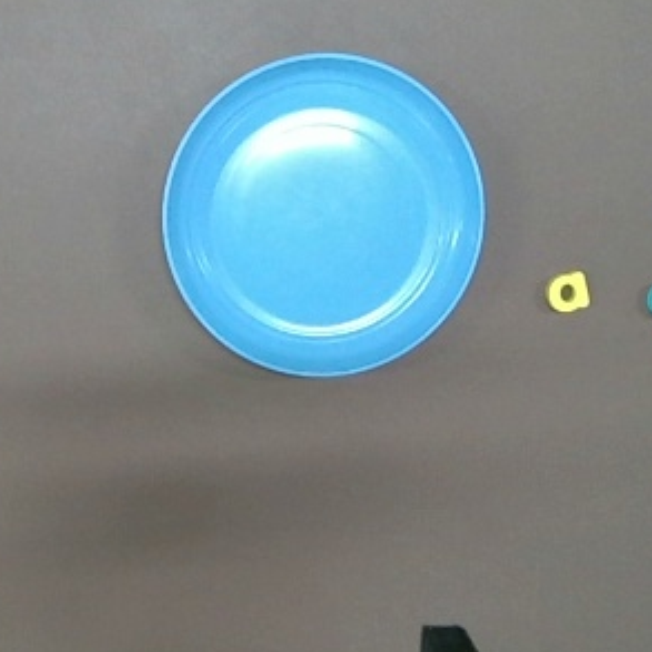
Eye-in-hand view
### Judging by the image, how wide do you think the blue plate is? Answer in a sentence.
To fit around the blue plate, the fingers should spread 19.6 cm.

### Tell me the distance from the viewpoint to the blue plate. Answer in a sentence.
The blue plate sits 54.4 cm from the camera.

